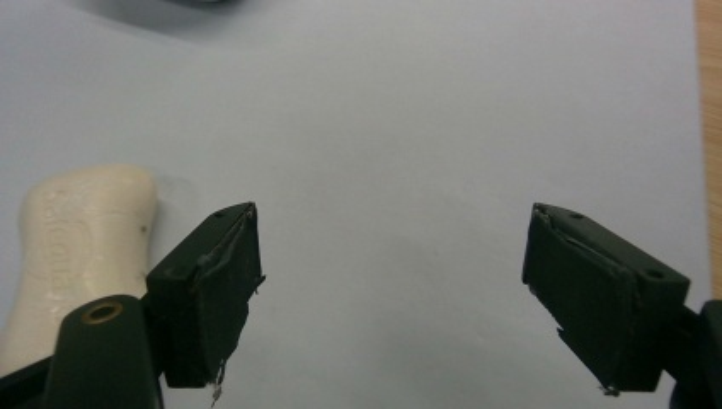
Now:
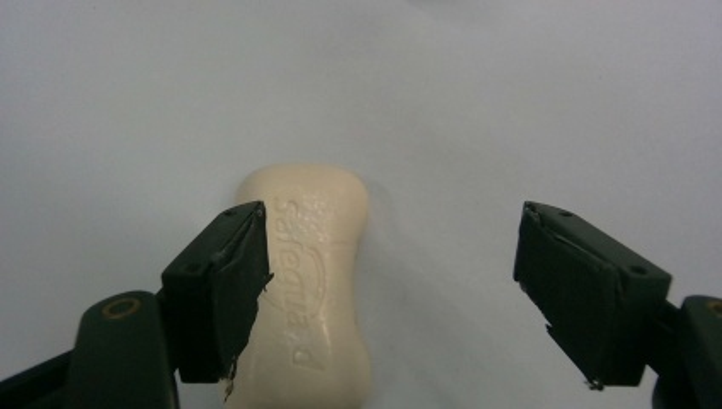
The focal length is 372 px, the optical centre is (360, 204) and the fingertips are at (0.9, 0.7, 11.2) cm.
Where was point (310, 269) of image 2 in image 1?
[76, 238]
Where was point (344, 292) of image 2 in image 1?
[118, 252]
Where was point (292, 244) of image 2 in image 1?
[58, 223]
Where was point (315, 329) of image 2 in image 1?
[80, 286]
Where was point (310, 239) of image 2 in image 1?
[76, 214]
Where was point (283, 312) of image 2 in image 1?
[47, 280]
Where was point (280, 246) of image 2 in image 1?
[47, 228]
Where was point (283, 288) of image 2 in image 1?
[49, 260]
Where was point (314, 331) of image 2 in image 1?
[78, 288]
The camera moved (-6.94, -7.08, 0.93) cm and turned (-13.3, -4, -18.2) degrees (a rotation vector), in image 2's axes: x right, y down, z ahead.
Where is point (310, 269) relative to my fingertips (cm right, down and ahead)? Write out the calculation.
In image 1: (76, 238)
Lens distortion: small
With the camera's turn undone = (76, 238) rotated by (13.3, 4, 18.2) degrees = (123, 68)
Disparity in y = 68 - 269 = -201 px
Pixels from centre = 68 - 204 = -136 px
Depth = (focal length × move down - pixels from centre × move ahead) / disparity = (372 × (-7.08) - (-136) × 0.93) / (-201) = (-2633.76 - (-126.48)) / (-201) = -2507.28 / (-201) = 12.5 cm
Right of the camera = (x - centre x) × depth / focal length = (310 - 360) × 12.5 / 372 = -1.7 cm
Down from the camera = (y - centre y) × depth / focal length = (269 - 204) × 12.5 / 372 = 2.2 cm
Offset = (right, down, depth) - fingertips = (-1.7, 2.2, 12.5) - (0.9, 0.7, 11.2) = (-2.6, 1.5, 1.3) cm
Between the fingers? no
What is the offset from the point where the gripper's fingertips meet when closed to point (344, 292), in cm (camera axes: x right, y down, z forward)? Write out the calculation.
In image 1: (118, 252)
Lens distortion: small
With the camera's turn undone = (118, 252) rotated by (13.3, 4, 18.2) degrees = (159, 94)
Disparity in y = 94 - 292 = -198 px
Pixels from centre = 94 - 204 = -110 px
Depth = (focal length × move down - pixels from centre × move ahead) / disparity = (372 × (-7.08) - (-110) × 0.93) / (-198) = (-2633.76 - (-102.3)) / (-198) = -2531.46 / (-198) = 12.8 cm
Right of the camera = (x - centre x) × depth / focal length = (344 - 360) × 12.8 / 372 = -0.6 cm
Down from the camera = (y - centre y) × depth / focal length = (292 - 204) × 12.8 / 372 = 3.0 cm
Offset = (right, down, depth) - fingertips = (-0.6, 3.0, 12.8) - (0.9, 0.7, 11.2) = (-1.5, 2.3, 1.6) cm
Between the fingers? no
